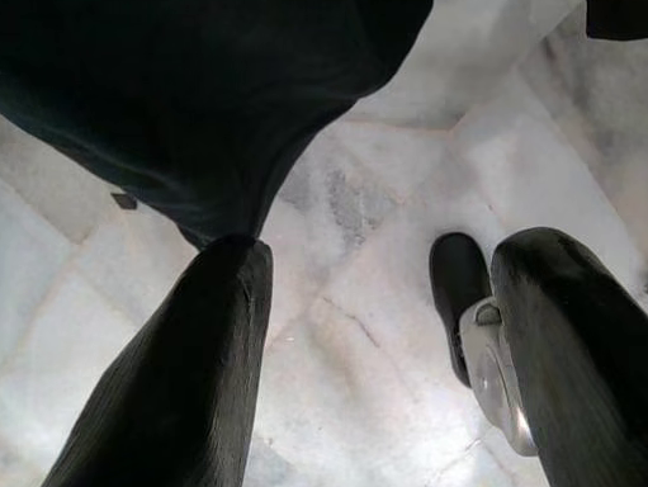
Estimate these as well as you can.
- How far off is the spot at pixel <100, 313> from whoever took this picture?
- I'd estimate 27.8in.
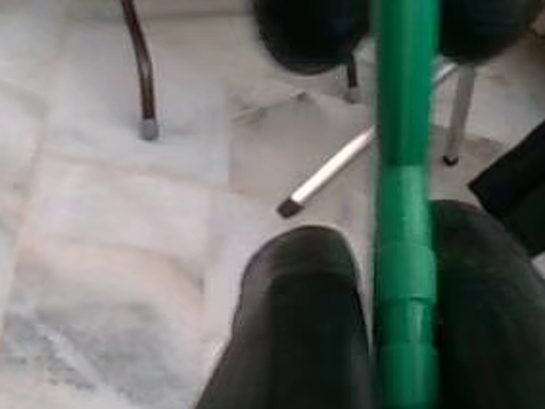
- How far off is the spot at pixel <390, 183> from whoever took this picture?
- I'd estimate 3.2in.
